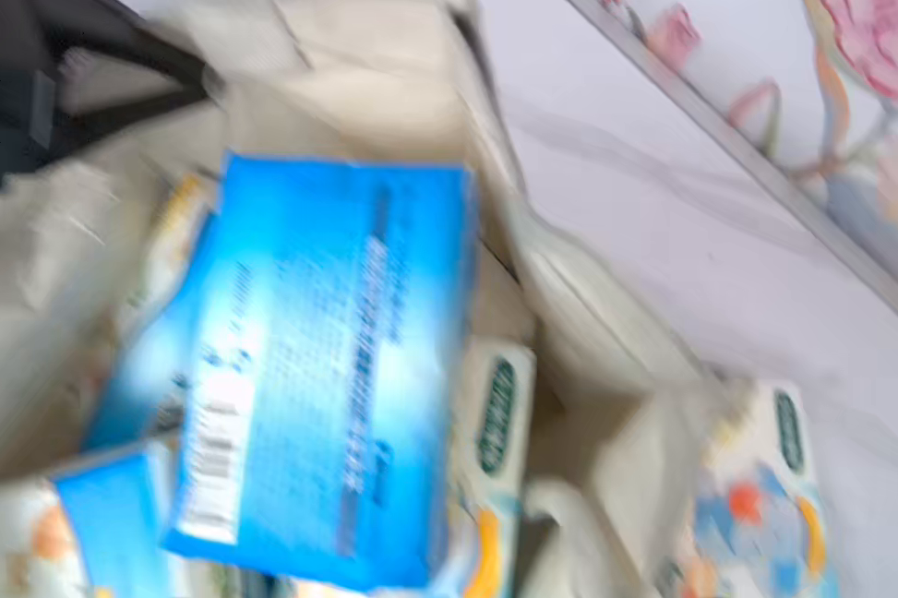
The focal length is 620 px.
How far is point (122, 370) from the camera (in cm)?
28.3
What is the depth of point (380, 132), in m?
0.260
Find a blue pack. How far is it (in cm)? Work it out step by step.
Position in the image: (337, 282)
Opposite edges: (193, 357), (450, 383)
Apparent size = √((450 − 193)² + (383 − 357)²) = 258 px
Real size ≈ 9.0 cm
Distance from the camera = focal length × real size ÷ apparent size = 620 × 9.0 ÷ 258 = 21.6 cm
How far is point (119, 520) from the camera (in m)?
0.225
